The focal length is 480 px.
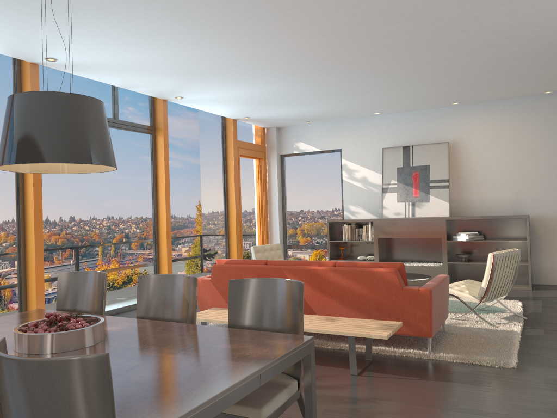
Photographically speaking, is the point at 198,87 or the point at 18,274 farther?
the point at 198,87

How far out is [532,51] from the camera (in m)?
5.73

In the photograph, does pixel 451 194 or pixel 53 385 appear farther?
pixel 451 194

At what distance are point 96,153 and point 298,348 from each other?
53.1 inches

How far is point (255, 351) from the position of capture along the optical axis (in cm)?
220

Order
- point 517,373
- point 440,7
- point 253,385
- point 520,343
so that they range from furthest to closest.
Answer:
point 520,343, point 440,7, point 517,373, point 253,385

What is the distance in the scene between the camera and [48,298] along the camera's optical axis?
19.1 ft

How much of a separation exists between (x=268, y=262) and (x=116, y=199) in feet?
9.59

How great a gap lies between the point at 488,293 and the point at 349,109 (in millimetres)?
4400

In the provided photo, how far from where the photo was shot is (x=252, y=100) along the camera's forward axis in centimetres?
772

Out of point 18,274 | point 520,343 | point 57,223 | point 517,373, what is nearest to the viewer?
point 517,373

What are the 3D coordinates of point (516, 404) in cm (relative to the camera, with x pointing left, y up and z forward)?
(-160, -134, 325)

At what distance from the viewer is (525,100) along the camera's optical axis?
26.7 feet

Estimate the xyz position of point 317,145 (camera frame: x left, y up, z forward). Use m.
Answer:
(-0.81, 1.23, 9.92)

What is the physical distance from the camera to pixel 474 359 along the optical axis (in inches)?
162

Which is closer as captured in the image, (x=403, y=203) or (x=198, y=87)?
(x=198, y=87)

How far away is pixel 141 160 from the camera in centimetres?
728

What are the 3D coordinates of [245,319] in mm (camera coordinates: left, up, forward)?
(191, -657, 2758)

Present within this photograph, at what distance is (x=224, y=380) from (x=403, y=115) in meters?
8.06

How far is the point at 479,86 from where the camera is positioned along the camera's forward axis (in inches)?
287

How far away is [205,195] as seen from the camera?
8.67 m

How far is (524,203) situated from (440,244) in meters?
1.58

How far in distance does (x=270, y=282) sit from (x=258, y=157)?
7.39 meters
